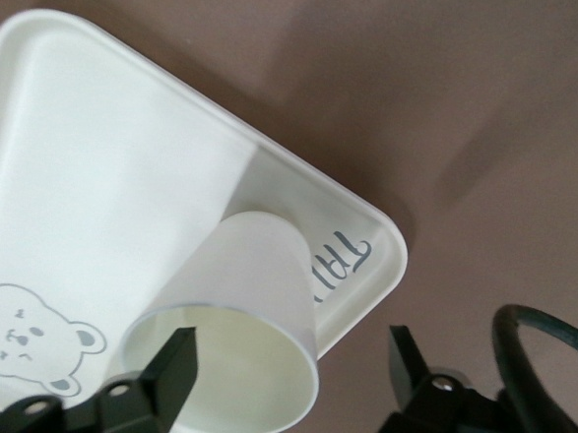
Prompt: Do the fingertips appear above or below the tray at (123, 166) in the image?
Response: Below.

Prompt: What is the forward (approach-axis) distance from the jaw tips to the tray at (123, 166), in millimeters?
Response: About 44 millimeters.

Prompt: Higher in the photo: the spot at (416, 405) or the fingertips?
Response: The fingertips.

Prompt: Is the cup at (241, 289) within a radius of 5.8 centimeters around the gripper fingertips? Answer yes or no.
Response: Yes.

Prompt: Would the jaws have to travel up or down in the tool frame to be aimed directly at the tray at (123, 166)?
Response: Up.

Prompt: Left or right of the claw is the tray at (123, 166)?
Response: Left.

